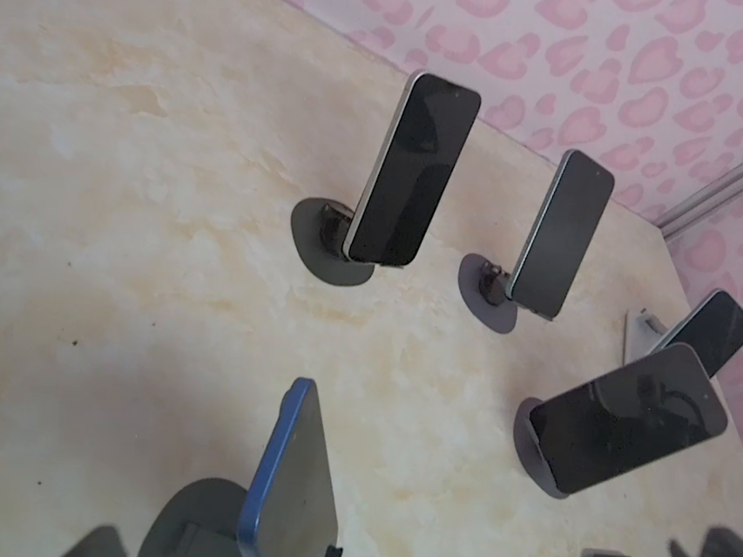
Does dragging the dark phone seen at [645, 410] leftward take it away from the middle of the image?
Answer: No.
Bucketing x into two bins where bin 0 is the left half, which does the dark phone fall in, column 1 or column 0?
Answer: Column 1.
